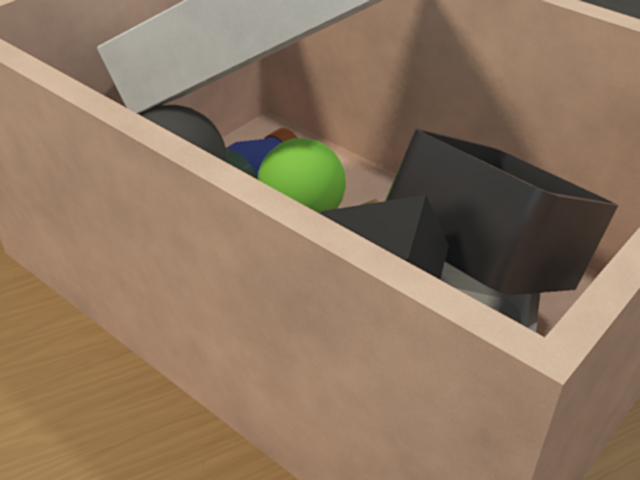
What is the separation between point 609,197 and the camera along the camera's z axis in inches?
19.52

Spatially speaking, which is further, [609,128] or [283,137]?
[283,137]

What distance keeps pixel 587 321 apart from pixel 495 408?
0.04 m

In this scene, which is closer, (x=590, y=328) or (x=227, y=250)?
(x=590, y=328)

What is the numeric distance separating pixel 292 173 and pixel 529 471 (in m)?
0.25

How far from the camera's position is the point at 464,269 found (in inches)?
14.98

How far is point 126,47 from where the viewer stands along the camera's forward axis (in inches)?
18.08

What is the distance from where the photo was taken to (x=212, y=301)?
37.7cm

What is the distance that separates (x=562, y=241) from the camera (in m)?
0.39

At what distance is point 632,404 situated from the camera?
0.45 metres

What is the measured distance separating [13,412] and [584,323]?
1.055 ft

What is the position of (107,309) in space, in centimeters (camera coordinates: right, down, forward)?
(-12.6, 4.1, 47.2)

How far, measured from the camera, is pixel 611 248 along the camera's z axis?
0.51 m

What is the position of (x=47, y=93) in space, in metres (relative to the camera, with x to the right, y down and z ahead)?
(-0.131, -0.070, 0.381)

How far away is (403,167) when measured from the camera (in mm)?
404

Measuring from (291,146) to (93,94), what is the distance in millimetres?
148

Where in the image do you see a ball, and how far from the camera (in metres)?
[305, 173], 0.484 metres

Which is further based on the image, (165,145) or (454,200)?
(454,200)
